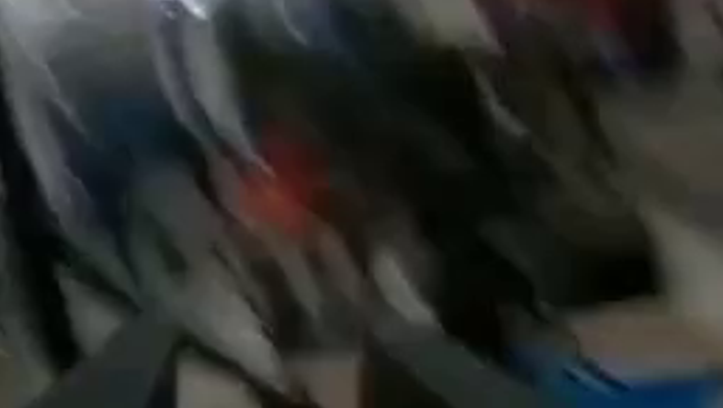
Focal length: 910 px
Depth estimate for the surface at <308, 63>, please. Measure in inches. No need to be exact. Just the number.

26

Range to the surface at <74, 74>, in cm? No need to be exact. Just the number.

65

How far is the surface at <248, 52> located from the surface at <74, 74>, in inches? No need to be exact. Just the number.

5

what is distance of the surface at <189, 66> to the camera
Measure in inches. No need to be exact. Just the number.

26

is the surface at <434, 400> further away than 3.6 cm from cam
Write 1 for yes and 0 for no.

1

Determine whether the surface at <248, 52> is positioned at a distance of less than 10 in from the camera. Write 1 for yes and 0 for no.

0

